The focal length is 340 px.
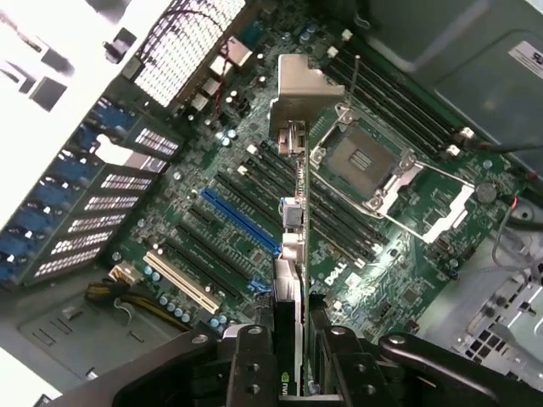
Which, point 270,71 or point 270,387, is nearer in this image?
point 270,387

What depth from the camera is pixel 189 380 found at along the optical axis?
0.309 feet

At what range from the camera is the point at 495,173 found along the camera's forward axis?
322 millimetres

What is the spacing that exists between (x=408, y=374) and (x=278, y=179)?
24.3cm

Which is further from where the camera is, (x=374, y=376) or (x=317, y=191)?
(x=317, y=191)

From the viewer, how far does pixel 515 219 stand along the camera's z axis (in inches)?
13.09

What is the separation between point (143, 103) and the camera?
0.796 ft

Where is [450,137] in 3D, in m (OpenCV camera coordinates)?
(0.169, -0.065, 0.310)

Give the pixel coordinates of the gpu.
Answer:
(293, 212)

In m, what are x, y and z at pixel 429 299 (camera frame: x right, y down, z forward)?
(0.157, 0.091, 0.326)

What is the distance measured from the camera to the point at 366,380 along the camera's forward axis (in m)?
0.078

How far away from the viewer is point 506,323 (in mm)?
249

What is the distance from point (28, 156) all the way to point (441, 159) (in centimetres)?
32.7

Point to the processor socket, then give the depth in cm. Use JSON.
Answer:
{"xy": [361, 162], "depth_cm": 32.1}

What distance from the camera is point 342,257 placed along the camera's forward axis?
326 mm

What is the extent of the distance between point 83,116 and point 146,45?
0.063 metres

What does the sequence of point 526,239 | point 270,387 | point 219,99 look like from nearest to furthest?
point 270,387
point 219,99
point 526,239

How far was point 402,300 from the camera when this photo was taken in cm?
32.6

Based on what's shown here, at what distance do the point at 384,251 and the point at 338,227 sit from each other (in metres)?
0.051
